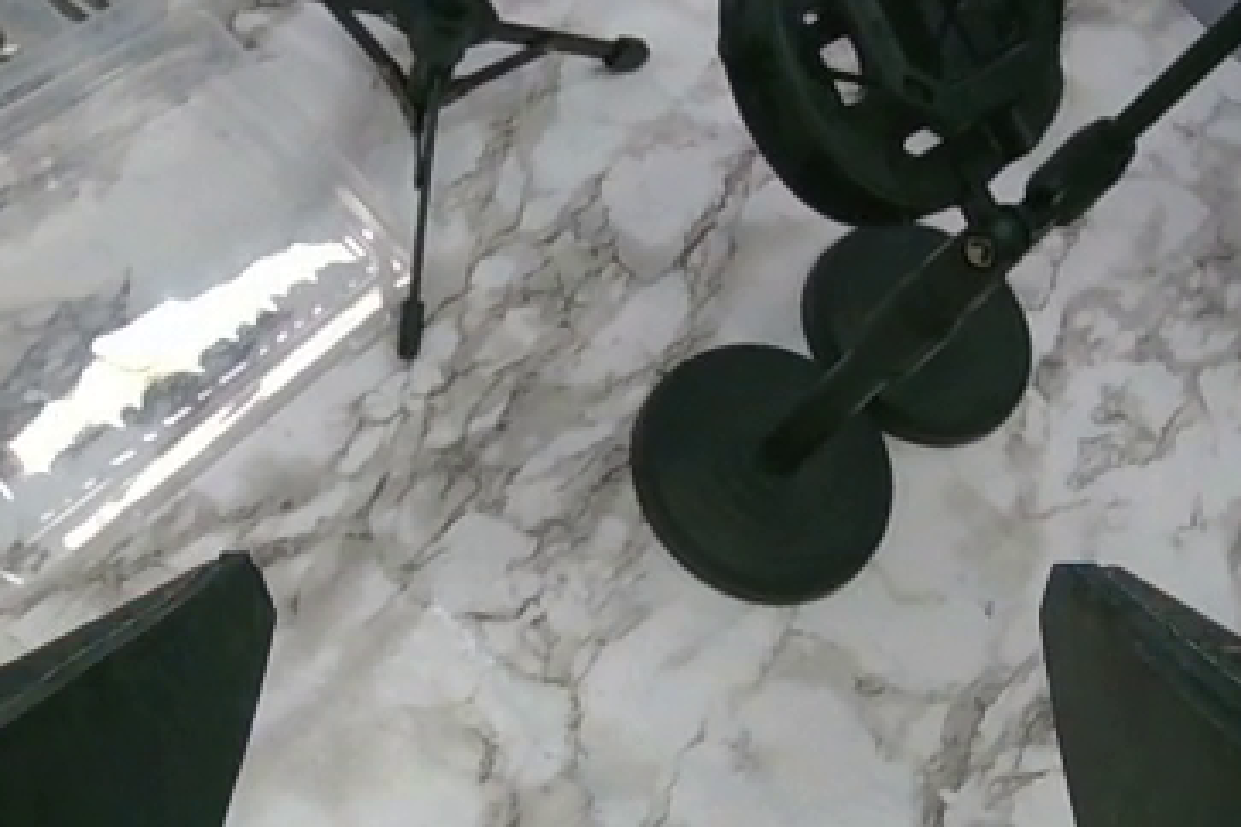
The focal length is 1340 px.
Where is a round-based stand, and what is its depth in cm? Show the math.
Location: (760, 534)
Opposite edges: (663, 379), (856, 572)
Apparent span = √((856 - 663)² + (572 - 379)²) = 273 px
Physical span ≈ 10.7 cm
Distance = focal length × physical span / apparent span = 1340 × 10.7 / 273 = 52.5 cm
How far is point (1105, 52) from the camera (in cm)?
74.6
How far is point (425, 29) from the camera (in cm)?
49.7
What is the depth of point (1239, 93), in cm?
77.5
